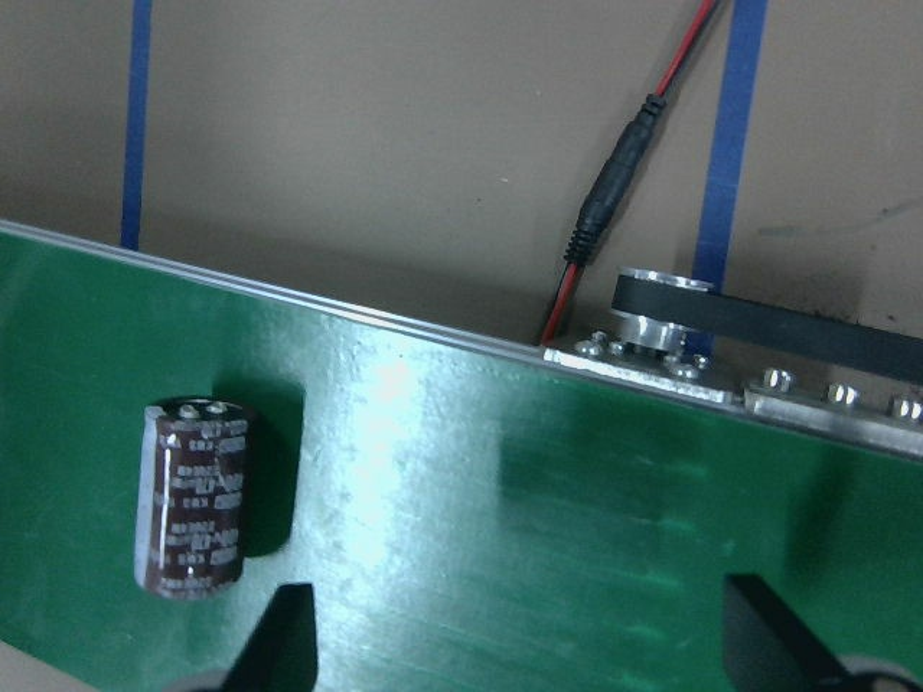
i wonder if the capacitor at (196, 436) is wider than 1 centimeter
Answer:
Yes.
How much length does the capacitor at (196, 436) have?
Answer:
About 5.8 centimeters.
Estimate how far from the lens the capacitor at (196, 436) is.
Answer:
About 18.2 centimeters.
